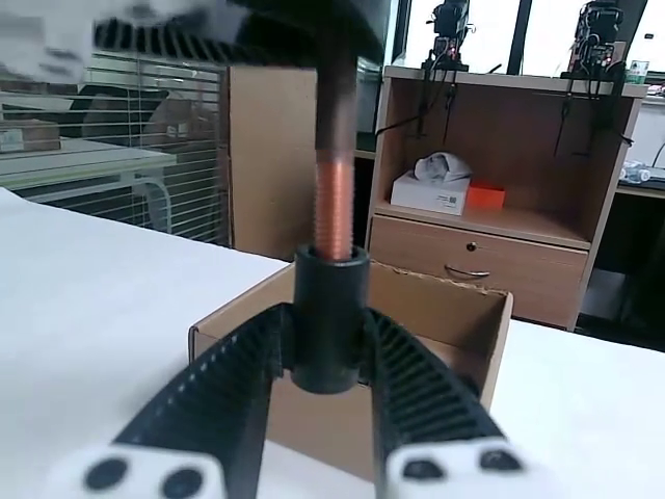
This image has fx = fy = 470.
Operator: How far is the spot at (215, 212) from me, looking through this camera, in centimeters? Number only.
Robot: 120.1
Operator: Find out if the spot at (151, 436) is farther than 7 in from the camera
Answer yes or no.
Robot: no
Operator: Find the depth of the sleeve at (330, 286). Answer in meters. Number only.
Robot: 0.114
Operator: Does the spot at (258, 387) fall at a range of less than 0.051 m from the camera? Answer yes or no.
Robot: no
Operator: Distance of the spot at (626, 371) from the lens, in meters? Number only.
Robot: 0.345
